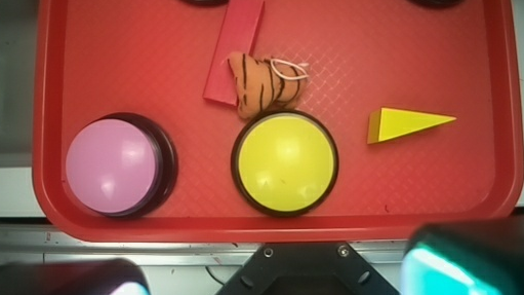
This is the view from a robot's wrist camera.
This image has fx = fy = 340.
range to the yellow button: 250 mm
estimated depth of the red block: 278 mm
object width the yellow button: 78 mm
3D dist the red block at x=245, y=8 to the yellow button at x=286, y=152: 127 mm
